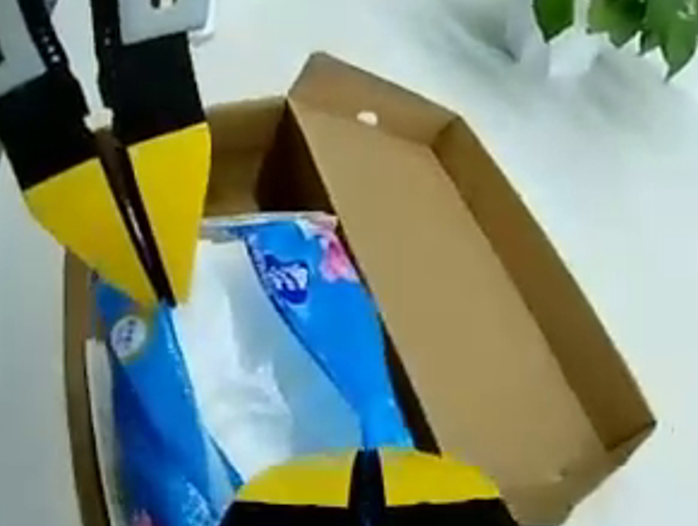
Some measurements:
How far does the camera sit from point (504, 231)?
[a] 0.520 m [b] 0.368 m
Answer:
[b] 0.368 m
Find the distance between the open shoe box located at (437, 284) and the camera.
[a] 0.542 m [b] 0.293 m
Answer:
[b] 0.293 m
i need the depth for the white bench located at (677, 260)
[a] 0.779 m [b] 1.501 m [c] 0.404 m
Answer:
[c] 0.404 m
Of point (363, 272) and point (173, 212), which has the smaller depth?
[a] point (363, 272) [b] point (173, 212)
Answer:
[b] point (173, 212)
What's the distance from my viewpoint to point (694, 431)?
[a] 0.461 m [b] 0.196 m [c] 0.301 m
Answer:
[c] 0.301 m
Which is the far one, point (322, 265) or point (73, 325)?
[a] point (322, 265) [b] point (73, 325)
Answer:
[b] point (73, 325)
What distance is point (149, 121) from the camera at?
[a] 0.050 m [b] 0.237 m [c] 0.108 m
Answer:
[c] 0.108 m
